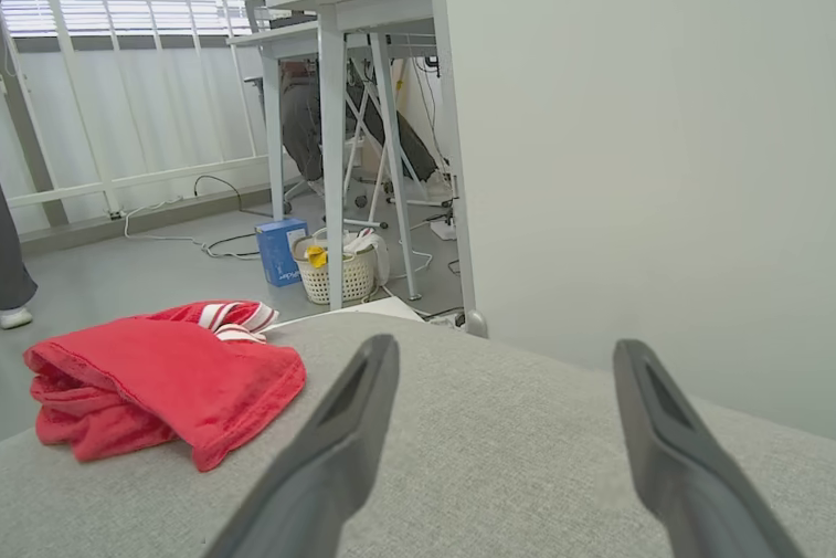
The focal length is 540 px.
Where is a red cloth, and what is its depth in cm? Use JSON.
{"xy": [166, 375], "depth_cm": 34.5}
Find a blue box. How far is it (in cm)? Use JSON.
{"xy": [279, 234], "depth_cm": 160.5}
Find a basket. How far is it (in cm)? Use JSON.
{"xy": [358, 264], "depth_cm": 144.5}
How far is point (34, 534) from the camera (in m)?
0.29
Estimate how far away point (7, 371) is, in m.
1.27
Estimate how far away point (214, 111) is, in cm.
265.5
